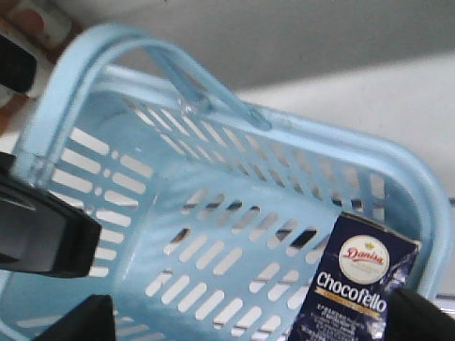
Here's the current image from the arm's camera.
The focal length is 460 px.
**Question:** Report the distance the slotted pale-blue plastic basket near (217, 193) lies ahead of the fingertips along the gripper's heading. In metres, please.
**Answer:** 0.301 metres in the pointing direction.

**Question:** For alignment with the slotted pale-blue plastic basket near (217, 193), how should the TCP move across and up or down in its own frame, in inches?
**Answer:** Move the gripper 0.9 inches left and 2.6 inches down.

